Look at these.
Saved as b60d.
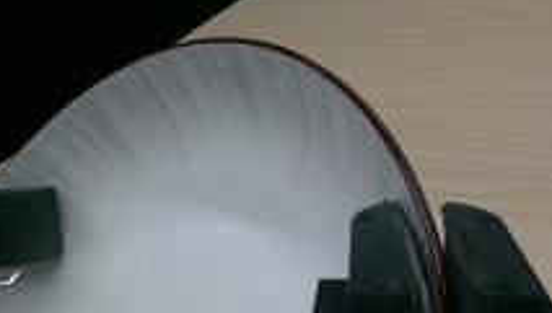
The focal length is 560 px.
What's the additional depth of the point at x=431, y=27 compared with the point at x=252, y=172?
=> about 25.0 centimetres
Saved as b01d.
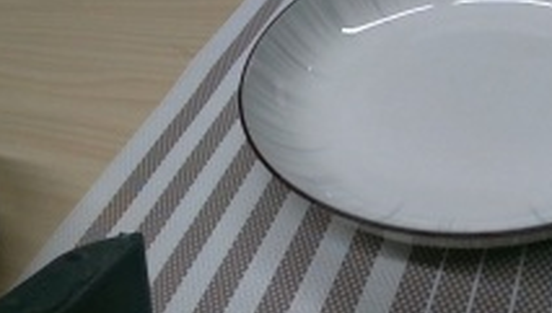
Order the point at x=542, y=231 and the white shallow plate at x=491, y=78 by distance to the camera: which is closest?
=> the point at x=542, y=231
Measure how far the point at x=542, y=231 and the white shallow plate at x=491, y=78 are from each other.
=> about 10.3 centimetres
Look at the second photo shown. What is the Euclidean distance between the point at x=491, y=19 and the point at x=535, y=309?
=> about 15.0 centimetres
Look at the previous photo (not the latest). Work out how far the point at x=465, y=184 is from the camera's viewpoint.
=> about 25.2 centimetres
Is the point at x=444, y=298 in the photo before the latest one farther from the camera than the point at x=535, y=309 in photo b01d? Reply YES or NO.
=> NO
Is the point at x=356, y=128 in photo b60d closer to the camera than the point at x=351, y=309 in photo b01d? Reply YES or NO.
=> YES
